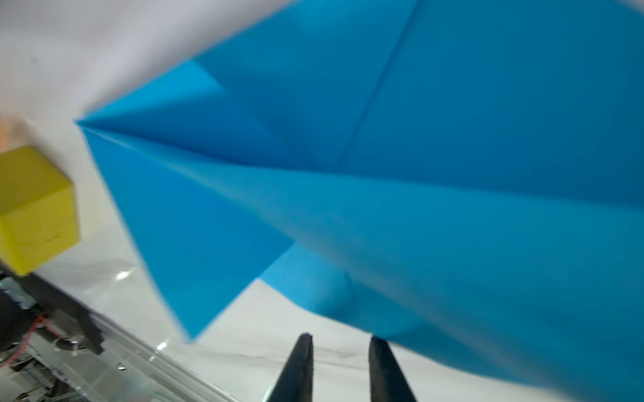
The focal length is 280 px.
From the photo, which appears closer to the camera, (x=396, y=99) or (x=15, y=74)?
(x=396, y=99)

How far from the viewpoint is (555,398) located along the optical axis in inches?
3.09

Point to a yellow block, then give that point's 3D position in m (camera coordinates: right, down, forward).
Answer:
(19, 209), at (-0.132, 0.003, 0.130)

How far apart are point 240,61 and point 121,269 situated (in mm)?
170

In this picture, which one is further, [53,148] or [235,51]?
[53,148]

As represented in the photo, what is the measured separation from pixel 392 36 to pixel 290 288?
86mm

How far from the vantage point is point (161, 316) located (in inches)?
7.48

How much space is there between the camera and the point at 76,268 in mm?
218

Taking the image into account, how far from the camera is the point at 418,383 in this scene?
0.104 metres

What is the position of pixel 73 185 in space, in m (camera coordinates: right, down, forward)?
(-0.122, -0.008, 0.145)

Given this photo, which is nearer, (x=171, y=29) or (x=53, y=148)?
(x=171, y=29)

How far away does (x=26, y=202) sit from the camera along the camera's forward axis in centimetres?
13.2

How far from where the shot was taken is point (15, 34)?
102 mm

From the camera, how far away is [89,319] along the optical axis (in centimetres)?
28.1

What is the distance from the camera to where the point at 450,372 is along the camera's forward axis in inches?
3.68

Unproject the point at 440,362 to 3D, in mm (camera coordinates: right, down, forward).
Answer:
(39, 50, 91)

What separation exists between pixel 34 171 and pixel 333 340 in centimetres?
15.6
